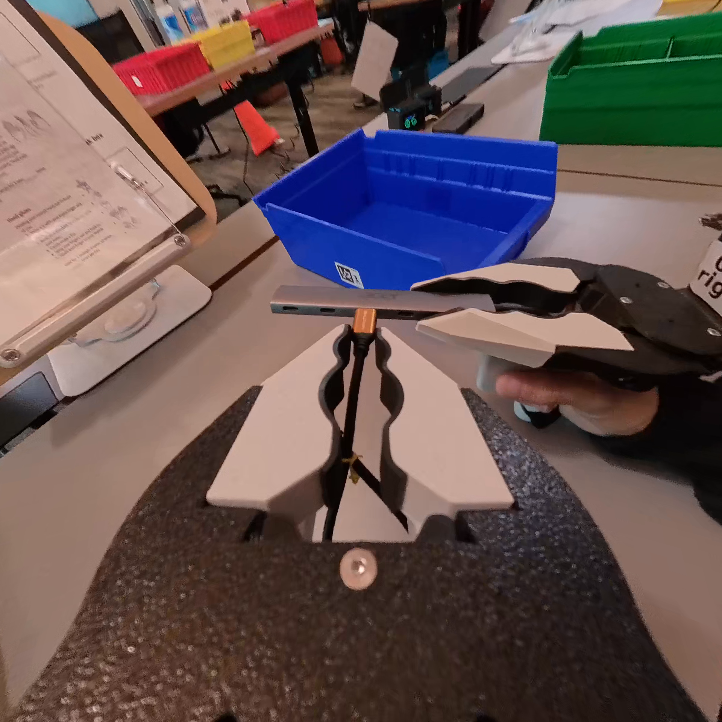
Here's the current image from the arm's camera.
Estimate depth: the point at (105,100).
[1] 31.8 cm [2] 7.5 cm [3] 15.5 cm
[1] 31.8 cm
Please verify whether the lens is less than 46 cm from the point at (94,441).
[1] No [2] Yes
[2] Yes
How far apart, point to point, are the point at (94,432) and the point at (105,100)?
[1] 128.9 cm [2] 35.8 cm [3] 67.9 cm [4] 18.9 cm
[2] 35.8 cm
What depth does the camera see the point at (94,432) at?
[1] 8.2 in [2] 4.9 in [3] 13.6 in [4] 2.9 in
[3] 13.6 in
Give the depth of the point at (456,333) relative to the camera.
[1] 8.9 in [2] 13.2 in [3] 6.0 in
[3] 6.0 in
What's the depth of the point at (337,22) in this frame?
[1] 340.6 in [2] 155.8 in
[2] 155.8 in
